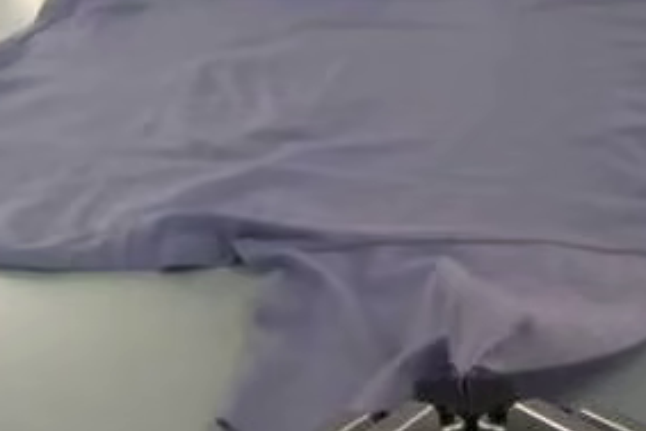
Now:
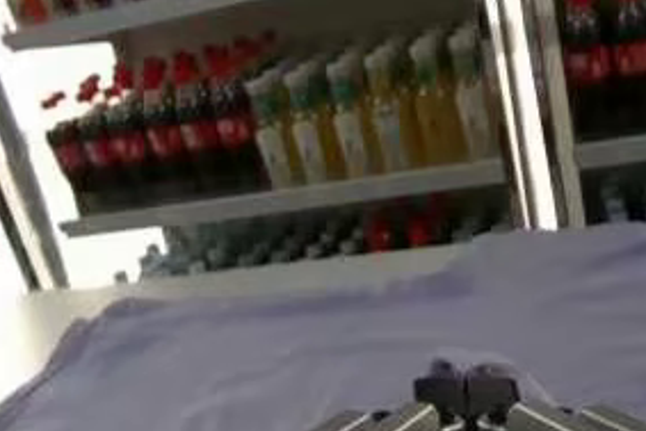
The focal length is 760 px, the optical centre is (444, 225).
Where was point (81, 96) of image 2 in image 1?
out of view
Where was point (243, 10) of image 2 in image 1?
out of view
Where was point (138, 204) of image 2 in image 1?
out of view
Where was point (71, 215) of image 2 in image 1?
out of view
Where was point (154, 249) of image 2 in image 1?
out of view
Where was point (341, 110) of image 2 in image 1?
out of view
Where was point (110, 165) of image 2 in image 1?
out of view
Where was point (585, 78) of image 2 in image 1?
out of view
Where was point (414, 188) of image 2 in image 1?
out of view
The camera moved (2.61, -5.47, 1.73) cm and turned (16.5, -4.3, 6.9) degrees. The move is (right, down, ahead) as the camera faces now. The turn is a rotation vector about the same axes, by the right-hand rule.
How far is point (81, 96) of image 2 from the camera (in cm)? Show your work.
Match in image 1: out of view, so can't triangulate
Depth by eye ≈ 138.6 cm
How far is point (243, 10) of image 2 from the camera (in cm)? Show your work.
Match in image 1: out of view, so can't triangulate
Depth by eye ≈ 153.9 cm
